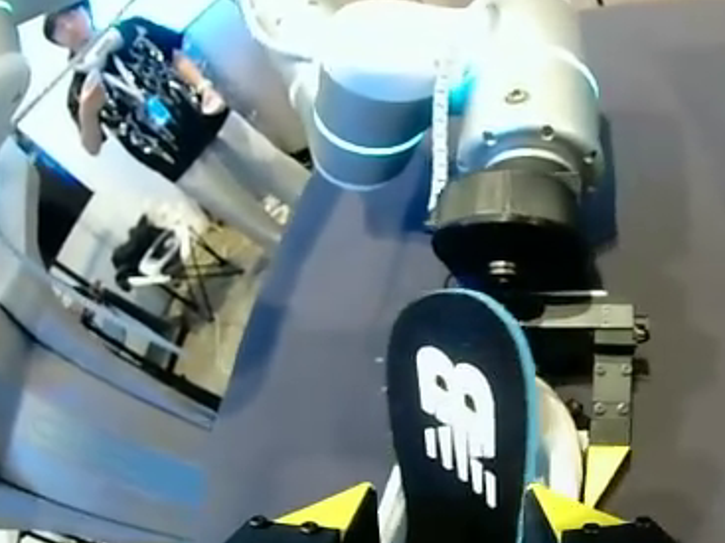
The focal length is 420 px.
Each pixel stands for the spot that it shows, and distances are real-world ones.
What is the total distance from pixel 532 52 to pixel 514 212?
157 millimetres

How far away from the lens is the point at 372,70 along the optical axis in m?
0.259

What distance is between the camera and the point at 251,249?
2.413m

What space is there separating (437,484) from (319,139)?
295mm

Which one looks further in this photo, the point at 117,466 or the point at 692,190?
the point at 117,466

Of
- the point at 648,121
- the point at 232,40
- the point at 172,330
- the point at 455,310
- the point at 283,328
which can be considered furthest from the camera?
the point at 172,330

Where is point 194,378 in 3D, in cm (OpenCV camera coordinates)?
(-91.7, 52.4, 204.8)

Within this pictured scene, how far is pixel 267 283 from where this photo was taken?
0.508m

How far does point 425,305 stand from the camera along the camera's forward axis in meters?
0.135

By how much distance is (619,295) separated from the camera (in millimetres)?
242

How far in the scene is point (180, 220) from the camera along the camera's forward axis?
220.0 cm

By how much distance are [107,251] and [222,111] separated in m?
1.649

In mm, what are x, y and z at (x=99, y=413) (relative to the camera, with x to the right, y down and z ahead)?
(-447, 204, 559)

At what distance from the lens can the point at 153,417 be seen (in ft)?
2.173

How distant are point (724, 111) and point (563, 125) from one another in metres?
0.246

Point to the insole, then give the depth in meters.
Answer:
(445,423), 0.132 meters

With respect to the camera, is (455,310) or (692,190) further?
(692,190)

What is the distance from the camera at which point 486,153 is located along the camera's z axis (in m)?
0.233
